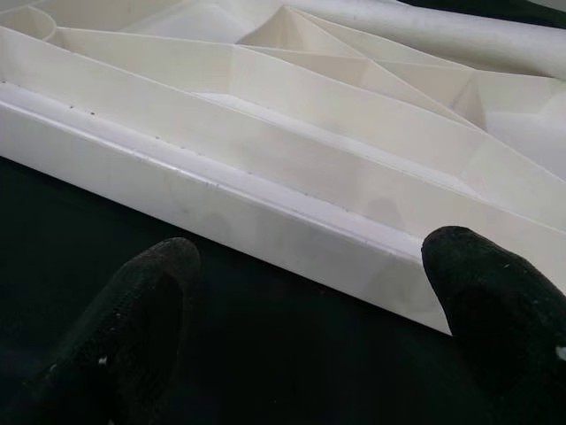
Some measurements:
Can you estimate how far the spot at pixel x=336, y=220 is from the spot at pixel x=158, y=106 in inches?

roughly 3.5 inches

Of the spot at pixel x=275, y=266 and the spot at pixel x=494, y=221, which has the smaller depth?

the spot at pixel x=494, y=221

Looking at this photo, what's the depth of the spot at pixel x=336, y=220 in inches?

roughly 5.5 inches

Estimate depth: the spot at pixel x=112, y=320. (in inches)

roughly 2.4 inches

